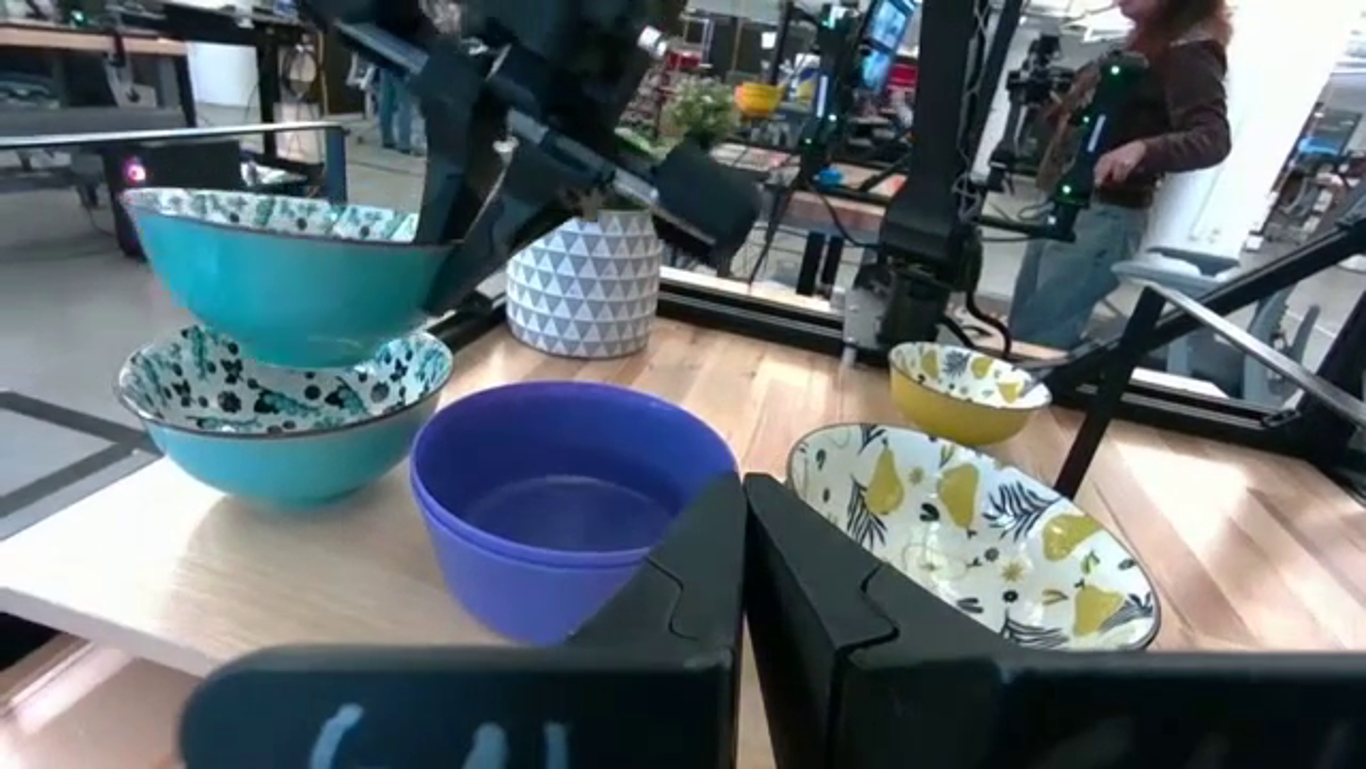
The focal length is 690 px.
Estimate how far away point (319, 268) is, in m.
0.238
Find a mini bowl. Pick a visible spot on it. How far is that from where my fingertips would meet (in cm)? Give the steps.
Where the fingertips would meet: at (751, 512), depth ~ 11.0 cm
Mini bowl: at (946, 406), depth ~ 49.1 cm
Ahead = object depth - fingertip depth = 49.1 - 11.0 = 38.1 cm
Right of the fingertips ~ 17.4 cm
Down from the fingertips ~ -0.8 cm
Total distance = sqrt(ahead**2 + right**2 + down**2) = sqrt(38.1**2 + 17.4**2 + (-0.8)**2) = 41.9 cm
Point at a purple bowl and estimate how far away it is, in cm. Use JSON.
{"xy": [562, 466], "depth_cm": 31.3}
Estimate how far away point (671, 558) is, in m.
0.074
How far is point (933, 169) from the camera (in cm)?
57.5
